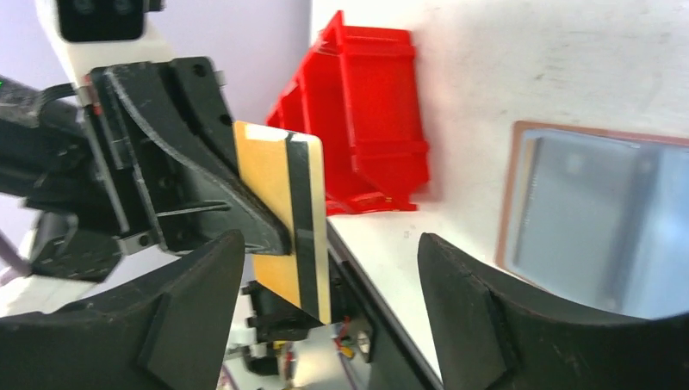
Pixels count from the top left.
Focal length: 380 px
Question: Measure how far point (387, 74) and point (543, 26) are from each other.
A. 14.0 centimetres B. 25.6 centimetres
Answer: A

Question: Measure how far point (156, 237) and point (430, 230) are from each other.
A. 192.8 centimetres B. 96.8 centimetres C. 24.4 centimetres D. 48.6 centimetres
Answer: C

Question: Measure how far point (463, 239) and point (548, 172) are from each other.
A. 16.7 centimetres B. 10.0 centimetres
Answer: B

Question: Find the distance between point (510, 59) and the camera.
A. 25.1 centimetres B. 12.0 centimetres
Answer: A

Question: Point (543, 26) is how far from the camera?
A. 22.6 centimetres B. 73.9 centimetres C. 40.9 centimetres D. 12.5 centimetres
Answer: A

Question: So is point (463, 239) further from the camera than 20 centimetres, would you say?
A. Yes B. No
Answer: A

